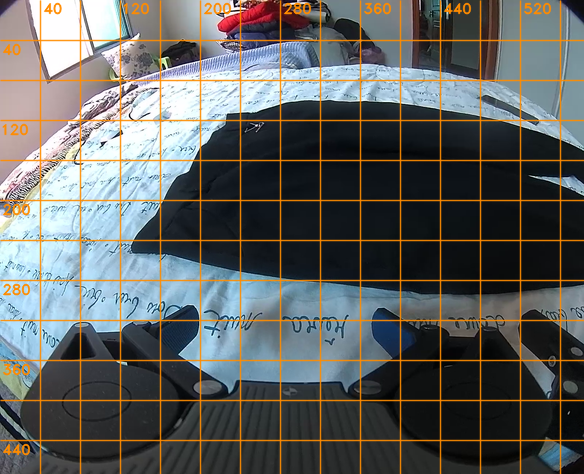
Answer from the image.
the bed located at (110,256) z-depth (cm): 25
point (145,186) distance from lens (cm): 33
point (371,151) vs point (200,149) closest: point (371,151)
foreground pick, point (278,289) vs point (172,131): point (278,289)
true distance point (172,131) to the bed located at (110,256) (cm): 31
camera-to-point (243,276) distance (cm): 21
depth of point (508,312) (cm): 15
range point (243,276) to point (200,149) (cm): 24
